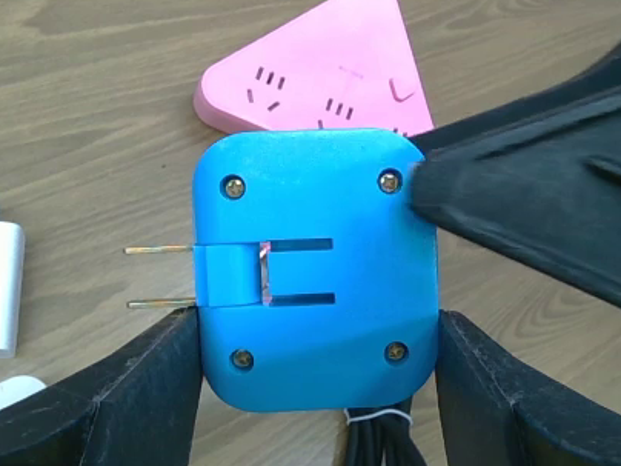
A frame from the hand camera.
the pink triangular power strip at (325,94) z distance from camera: 33.8 cm
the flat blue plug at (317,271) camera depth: 13.5 cm
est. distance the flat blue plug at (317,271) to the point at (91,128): 23.2 cm
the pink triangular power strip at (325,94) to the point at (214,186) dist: 21.6 cm
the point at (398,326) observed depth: 13.5 cm
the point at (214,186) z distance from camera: 13.5 cm
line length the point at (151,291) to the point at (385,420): 13.6 cm
